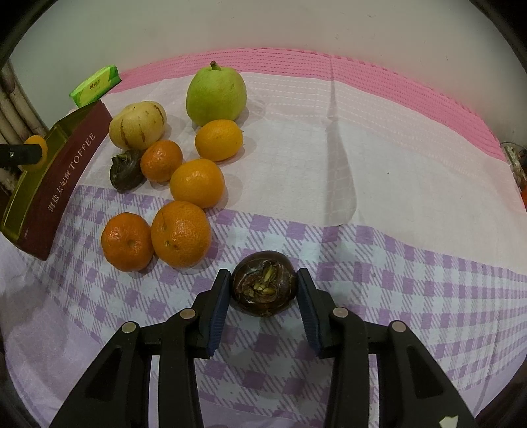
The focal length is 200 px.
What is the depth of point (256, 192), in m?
0.154
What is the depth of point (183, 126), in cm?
19.8
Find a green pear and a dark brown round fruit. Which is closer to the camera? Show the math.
Green pear: pixel (216, 94), depth ≈ 15.0 cm
Dark brown round fruit: pixel (264, 287), depth ≈ 10.1 cm
Comparison: 10.1 < 15.0
Closer to the camera: dark brown round fruit
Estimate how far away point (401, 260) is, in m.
0.122
